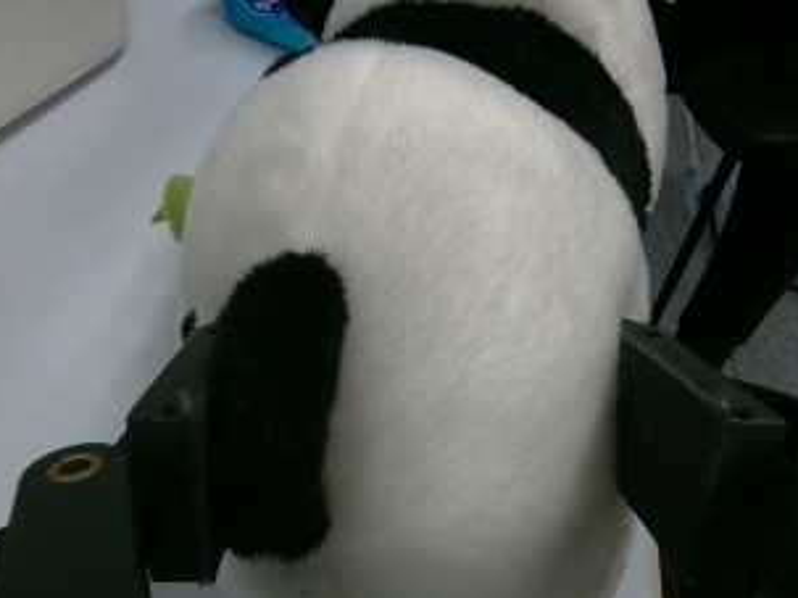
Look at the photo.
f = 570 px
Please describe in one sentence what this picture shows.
The picture shows a black and white plush panda positioned between the dark jaws of a gripper, with a white tabletop to the left and a blue item partly visible at the top.
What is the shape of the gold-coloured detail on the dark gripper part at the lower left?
A ring
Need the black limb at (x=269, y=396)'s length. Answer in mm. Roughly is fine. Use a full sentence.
The physical length of the black limb at (x=269, y=396) comes to roughly 43 mm.
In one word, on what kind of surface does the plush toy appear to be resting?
Table
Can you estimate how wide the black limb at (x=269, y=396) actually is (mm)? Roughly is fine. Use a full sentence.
The span of the black limb at (x=269, y=396) from edge to edge is 17 mm.
